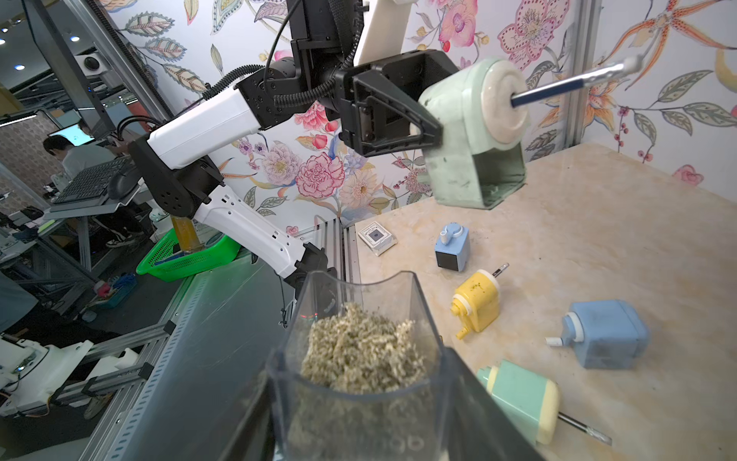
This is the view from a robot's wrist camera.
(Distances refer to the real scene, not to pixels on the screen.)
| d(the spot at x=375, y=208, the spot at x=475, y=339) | 51 centimetres |
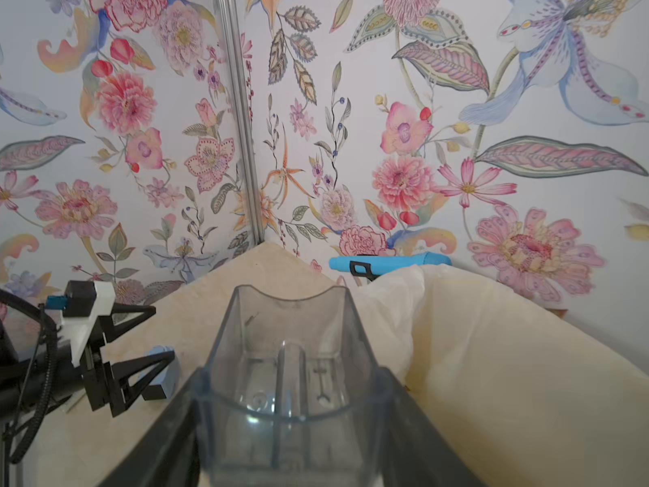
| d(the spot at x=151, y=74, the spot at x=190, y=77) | 10 centimetres |
